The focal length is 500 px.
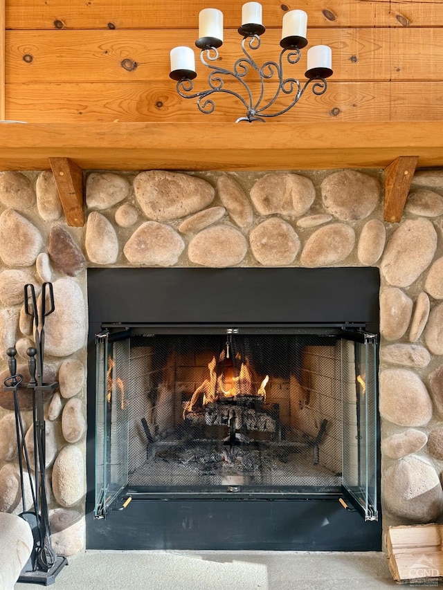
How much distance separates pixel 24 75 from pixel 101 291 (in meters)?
0.91

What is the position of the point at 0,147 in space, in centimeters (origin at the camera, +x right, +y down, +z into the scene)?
(-71, -47, 159)

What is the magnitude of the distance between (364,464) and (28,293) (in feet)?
4.68

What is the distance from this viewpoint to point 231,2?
1923mm

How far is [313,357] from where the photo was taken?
2.03 metres

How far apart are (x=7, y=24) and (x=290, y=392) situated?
6.11 ft

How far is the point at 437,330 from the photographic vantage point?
1.87 meters

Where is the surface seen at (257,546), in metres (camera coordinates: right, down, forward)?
(0.14, 0.98, 1.93)

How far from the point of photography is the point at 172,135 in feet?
5.16

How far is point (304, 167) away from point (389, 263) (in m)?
0.49

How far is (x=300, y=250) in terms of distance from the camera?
1.92m

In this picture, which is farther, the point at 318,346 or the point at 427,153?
the point at 318,346

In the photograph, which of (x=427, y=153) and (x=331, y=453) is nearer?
(x=427, y=153)

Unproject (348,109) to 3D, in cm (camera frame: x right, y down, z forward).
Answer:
(50, -72, 193)

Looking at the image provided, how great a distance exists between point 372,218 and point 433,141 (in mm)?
389

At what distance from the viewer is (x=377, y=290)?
1926 mm

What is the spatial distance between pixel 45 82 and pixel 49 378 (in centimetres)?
116

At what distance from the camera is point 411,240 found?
1876mm

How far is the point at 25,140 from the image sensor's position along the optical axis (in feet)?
5.18

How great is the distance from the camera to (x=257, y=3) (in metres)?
1.57
